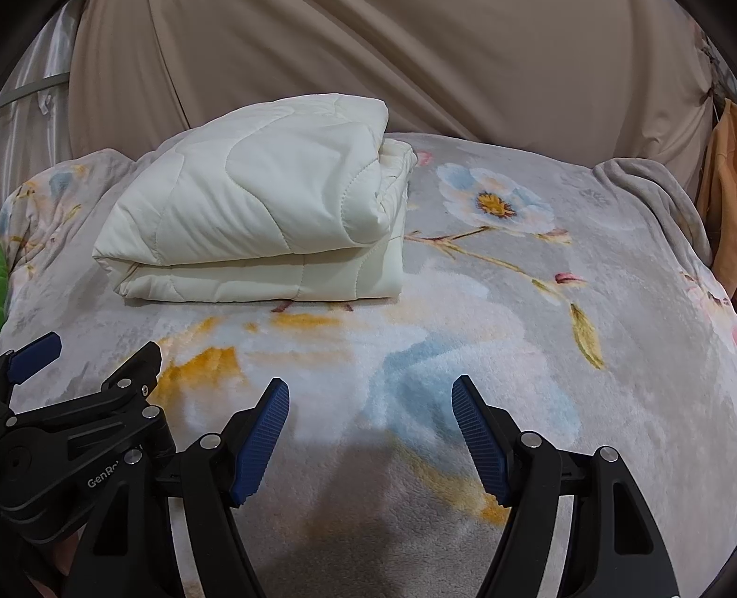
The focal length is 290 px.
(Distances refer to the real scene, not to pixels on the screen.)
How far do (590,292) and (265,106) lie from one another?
36.2 cm

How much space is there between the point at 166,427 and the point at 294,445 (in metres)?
0.064

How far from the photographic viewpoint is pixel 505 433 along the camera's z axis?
0.077m

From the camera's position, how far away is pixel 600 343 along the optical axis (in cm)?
17.6

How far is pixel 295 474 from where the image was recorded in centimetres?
11.1

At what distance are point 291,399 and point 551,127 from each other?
2.160ft

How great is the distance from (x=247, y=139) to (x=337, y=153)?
0.237 feet

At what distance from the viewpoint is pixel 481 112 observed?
44.9 cm

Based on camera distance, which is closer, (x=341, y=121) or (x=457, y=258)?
(x=341, y=121)

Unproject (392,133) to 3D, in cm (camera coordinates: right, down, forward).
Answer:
(4.7, -32.5, 50.3)

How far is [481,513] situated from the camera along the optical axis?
0.095 metres

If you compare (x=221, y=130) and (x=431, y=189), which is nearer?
(x=221, y=130)

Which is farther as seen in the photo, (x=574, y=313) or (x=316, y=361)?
(x=574, y=313)

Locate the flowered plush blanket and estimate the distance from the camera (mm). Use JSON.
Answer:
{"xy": [533, 323], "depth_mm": 194}

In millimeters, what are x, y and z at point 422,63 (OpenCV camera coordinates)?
(94, -419, 384)

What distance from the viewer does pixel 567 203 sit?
0.364 meters

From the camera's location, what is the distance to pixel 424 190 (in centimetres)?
34.9

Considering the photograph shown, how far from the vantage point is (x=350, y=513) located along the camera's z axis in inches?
3.85
